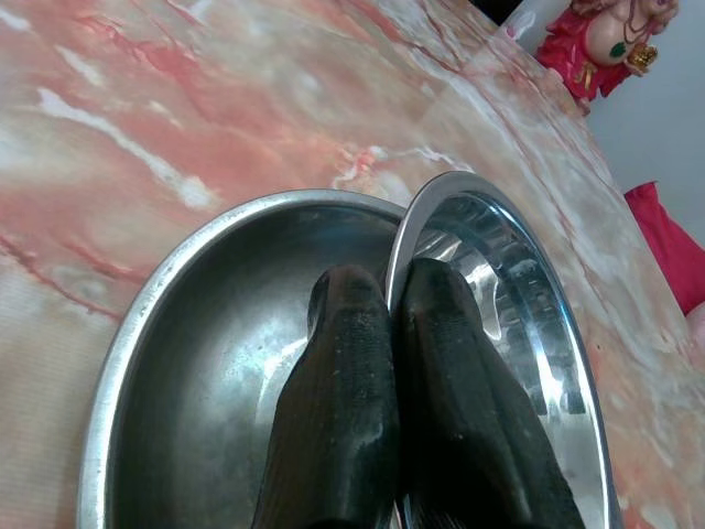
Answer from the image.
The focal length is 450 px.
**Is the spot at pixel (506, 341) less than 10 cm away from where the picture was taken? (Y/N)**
N

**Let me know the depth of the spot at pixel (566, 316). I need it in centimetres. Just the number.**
19.5

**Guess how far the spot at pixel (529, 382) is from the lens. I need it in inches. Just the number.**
7.8

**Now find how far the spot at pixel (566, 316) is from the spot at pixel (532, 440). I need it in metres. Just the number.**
0.152

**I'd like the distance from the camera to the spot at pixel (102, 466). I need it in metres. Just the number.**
0.092

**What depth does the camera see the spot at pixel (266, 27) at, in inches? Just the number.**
11.5

